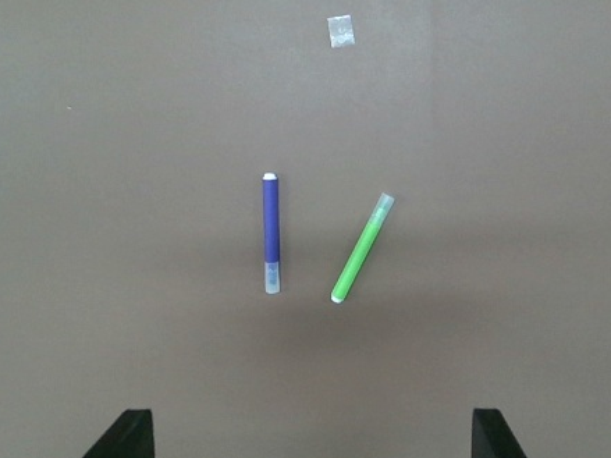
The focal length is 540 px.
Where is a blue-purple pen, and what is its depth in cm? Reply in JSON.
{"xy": [270, 183], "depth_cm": 57.4}
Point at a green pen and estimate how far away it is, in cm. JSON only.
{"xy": [363, 245], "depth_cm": 58.4}
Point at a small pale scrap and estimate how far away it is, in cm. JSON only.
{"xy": [338, 24], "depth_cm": 55.1}
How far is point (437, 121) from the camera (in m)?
0.57
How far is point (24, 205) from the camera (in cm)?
59.7
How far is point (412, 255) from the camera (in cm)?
59.2
